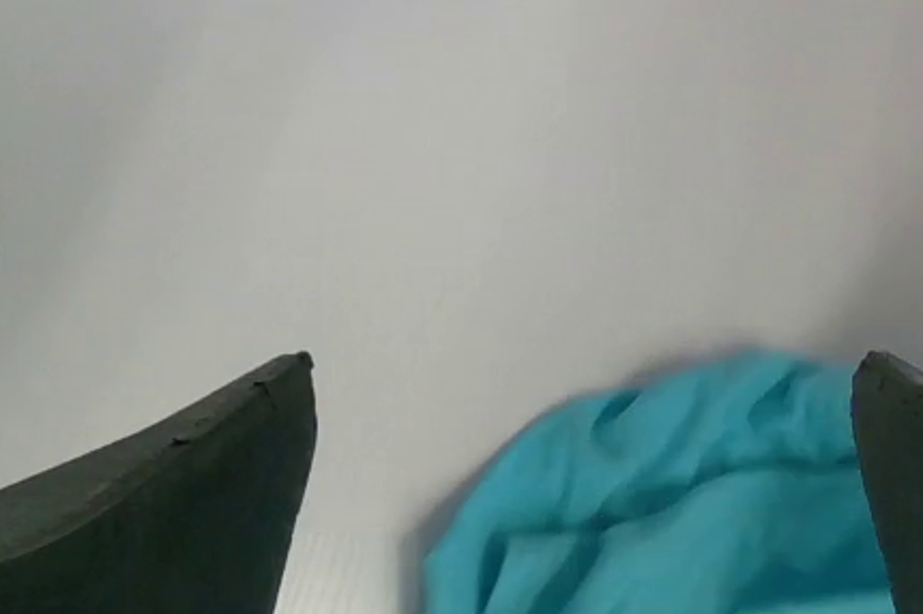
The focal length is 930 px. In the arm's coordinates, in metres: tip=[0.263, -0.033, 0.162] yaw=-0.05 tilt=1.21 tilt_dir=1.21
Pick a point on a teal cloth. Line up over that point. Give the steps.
Teal cloth: pixel (662, 606)
Where the gripper would land: (243, 422)
Gap right in the picture ≈ 0.168 m
Gap up in the picture ≈ -0.067 m
Picture right, in the arm's axes = (cos(yaw), sin(yaw)) = (cos(-0.05), sin(-0.05)) = (0.999, -0.050)
Picture up, in the arm's axes = (-sin(yaw), cos(yaw)) = (0.050, 0.999)
Move = gap right * picture right + gap up * picture up = 0.168 * (0.999, -0.050) + (-0.067) * (0.050, 0.999) = (0.164, -0.075) m
New position = tip + move = (0.263, -0.033) + (0.164, -0.075) = (0.427, -0.108) m
Length of the move = sqrt(0.164^2 + (-0.075)^2) = 0.180 m
Lined up before the move (within 0.02 m)? 0.180 >= 0.02, so no
